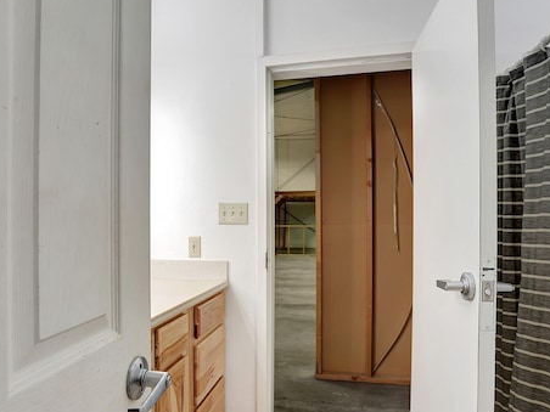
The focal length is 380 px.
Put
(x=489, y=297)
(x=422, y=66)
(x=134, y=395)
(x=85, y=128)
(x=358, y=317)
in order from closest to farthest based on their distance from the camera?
(x=85, y=128), (x=134, y=395), (x=489, y=297), (x=422, y=66), (x=358, y=317)

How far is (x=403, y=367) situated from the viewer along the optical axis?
2.76 meters

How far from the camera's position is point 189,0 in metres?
2.03

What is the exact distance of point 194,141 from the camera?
199 cm

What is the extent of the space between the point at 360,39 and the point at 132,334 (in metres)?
1.82

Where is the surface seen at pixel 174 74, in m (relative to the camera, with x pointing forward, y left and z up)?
(2.02, 0.55, 0.70)

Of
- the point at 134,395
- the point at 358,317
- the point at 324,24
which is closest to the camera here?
the point at 134,395

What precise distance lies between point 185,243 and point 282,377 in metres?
1.48

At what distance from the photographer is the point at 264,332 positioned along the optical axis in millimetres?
1868

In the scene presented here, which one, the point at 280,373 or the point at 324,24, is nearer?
the point at 324,24

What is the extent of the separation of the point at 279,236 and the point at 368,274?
8.63 meters

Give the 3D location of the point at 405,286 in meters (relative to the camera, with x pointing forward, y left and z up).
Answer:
(2.77, -0.91, -0.57)

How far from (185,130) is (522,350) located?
1.72 m

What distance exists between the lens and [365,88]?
9.24 ft

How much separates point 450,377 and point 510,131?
0.95 m

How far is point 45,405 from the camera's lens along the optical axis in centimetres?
37

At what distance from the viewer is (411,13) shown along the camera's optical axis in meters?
1.92

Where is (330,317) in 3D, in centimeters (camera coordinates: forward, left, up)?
(282, -40, -83)

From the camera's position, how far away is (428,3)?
75.4 inches

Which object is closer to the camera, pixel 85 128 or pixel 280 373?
pixel 85 128

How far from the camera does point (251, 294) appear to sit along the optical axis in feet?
6.23

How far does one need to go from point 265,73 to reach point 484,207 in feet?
4.15
